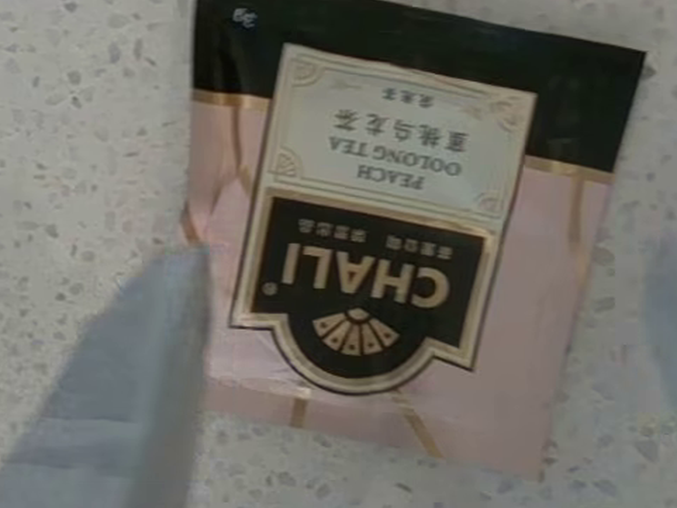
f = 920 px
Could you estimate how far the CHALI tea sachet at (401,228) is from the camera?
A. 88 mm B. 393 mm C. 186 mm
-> C
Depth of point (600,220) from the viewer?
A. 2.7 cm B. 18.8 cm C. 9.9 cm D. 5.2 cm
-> B
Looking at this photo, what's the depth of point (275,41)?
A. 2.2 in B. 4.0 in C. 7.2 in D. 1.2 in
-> C
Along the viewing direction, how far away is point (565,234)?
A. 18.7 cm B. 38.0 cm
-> A
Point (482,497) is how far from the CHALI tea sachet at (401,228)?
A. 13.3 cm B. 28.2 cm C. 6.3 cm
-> C
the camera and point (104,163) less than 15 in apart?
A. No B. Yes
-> B
